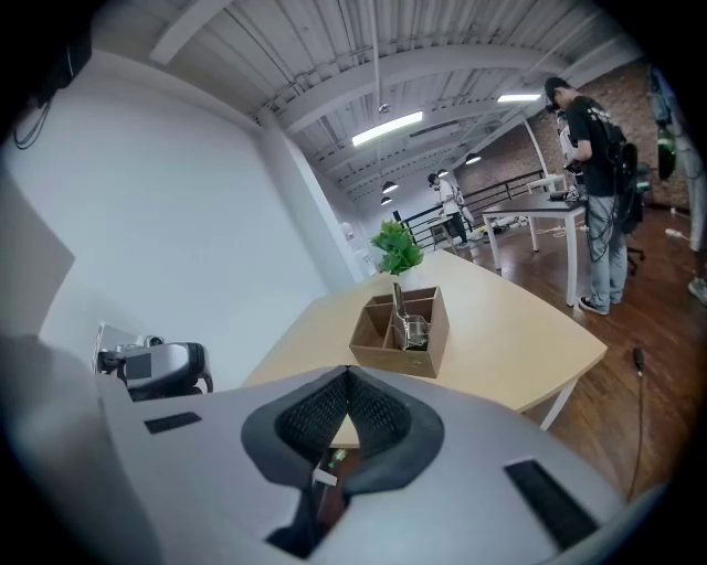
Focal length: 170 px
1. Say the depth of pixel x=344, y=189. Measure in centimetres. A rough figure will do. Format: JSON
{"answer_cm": 457}
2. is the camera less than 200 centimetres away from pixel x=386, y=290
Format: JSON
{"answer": true}
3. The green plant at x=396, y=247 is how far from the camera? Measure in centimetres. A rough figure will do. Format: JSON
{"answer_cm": 60}
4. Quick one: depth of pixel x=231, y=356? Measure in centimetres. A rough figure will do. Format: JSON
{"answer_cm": 57}
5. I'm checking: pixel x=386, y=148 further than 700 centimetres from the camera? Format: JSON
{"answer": false}
